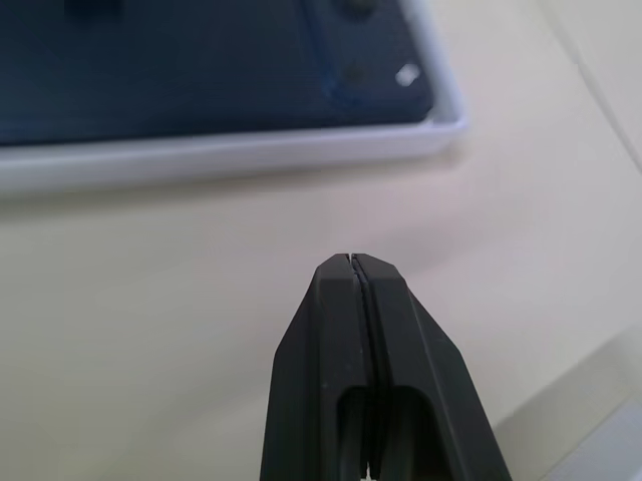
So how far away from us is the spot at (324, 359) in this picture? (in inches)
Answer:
2.4 in
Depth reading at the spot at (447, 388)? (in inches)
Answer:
2.4 in
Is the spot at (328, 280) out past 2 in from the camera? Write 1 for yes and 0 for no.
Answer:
1
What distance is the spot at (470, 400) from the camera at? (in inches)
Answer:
2.3 in
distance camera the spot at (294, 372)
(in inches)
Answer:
2.5 in
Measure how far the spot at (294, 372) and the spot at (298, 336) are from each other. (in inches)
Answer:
0.3 in
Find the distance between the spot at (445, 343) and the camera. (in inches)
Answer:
2.6 in
